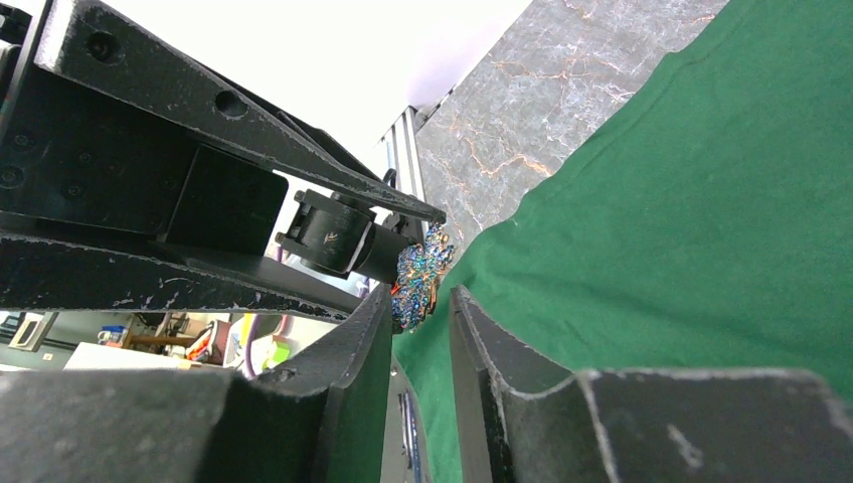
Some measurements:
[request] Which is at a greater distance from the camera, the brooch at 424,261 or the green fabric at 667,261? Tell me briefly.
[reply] The farther one is the green fabric.
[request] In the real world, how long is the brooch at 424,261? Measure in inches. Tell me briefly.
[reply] 1.5in end to end.
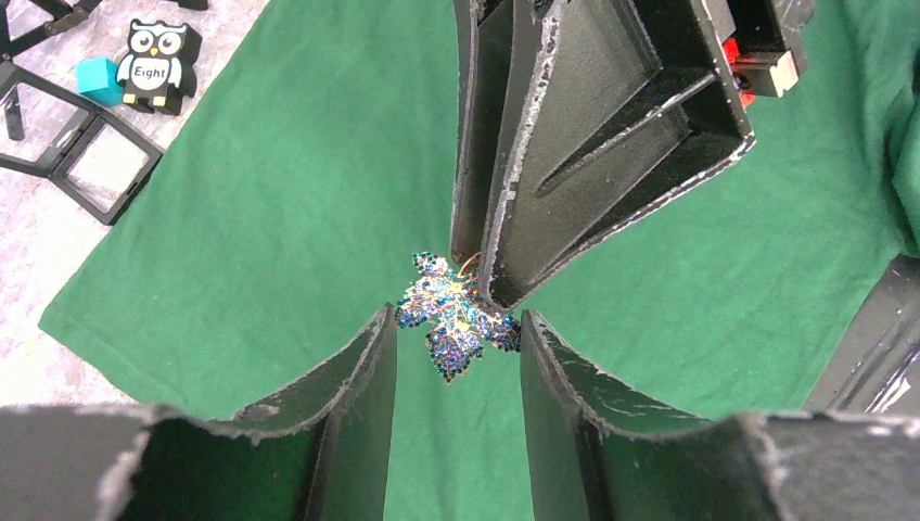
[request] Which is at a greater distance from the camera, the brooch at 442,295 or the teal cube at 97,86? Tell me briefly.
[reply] The farther one is the teal cube.
